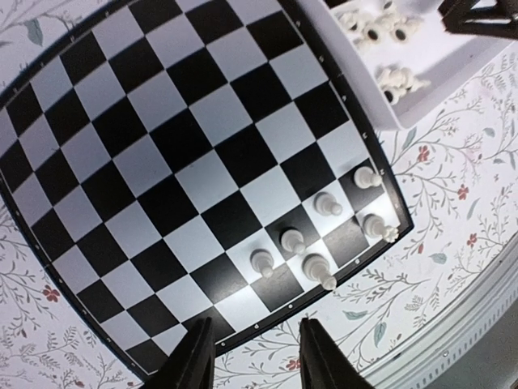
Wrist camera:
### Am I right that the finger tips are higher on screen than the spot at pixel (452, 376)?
Yes.

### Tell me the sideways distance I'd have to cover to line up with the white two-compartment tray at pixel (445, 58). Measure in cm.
Something like 18.7 cm to the right.

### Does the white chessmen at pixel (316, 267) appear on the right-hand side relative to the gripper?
yes

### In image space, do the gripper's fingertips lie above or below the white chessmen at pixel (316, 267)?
In the shot, the gripper's fingertips are below the white chessmen at pixel (316, 267).

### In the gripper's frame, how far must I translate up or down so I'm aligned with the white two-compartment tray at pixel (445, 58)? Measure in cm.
Move the gripper 11.6 cm up.

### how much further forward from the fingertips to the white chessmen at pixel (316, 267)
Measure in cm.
8.6 cm from the fingertips.

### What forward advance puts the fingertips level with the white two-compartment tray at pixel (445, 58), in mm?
Still 184 mm.

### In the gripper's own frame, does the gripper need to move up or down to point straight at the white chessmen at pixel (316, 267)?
It's down in the gripper's frame.

